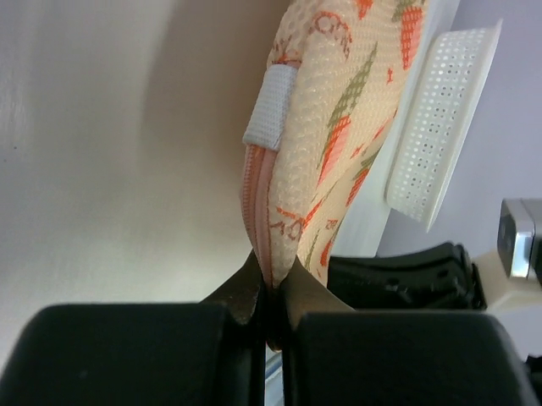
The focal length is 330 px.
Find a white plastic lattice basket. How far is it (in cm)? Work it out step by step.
Pixel: (460, 58)
Opposite edges: (405, 214), (469, 30)
Size in pixels = sqrt((469 - 405)**2 + (214 - 30)**2) = 195 px
Real size ~ 29.7 cm
Distance from the camera = focal length * real size / size in pixels = 330 * 29.7 / 195 = 50.3 cm
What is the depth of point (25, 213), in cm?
11.0
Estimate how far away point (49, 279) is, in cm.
12.4
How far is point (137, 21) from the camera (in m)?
0.122
